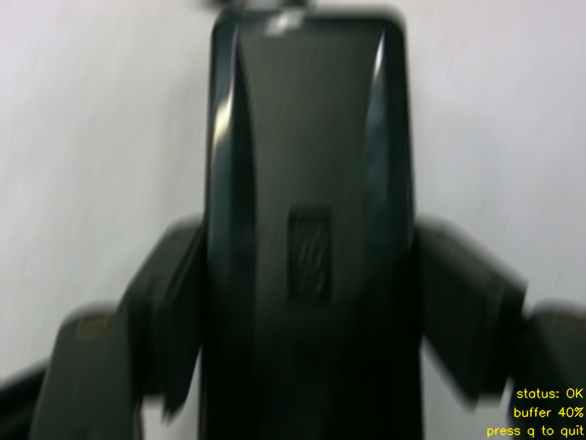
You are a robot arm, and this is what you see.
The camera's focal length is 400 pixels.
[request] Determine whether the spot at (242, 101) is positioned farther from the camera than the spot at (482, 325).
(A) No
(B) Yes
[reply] B
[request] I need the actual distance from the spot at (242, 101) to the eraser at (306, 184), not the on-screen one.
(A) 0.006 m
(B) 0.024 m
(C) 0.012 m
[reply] B
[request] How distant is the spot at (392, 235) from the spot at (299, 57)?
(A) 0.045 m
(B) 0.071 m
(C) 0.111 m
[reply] A
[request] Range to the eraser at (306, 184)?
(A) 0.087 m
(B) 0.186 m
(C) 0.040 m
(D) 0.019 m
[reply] A
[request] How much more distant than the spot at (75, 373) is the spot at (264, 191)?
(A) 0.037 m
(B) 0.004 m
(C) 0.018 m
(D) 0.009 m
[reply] A
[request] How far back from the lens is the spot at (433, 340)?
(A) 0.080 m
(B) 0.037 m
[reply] A
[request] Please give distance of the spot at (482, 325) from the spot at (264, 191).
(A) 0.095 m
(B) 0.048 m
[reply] B
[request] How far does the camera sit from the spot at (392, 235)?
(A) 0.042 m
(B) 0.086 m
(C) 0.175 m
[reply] B
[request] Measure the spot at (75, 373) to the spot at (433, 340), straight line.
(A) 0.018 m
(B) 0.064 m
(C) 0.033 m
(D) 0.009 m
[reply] B
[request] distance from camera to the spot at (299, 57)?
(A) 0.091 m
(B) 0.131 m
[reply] A
